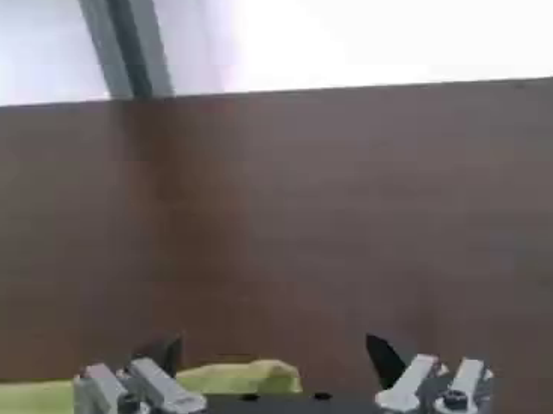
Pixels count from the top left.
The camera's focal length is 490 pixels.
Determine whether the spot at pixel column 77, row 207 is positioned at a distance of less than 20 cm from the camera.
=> No.
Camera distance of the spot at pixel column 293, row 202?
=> About 38 cm.
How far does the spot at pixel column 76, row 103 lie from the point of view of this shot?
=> About 58 cm.
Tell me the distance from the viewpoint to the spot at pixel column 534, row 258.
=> About 32 cm.
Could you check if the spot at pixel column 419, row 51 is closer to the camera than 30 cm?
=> No.
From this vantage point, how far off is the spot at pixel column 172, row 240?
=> About 36 cm.
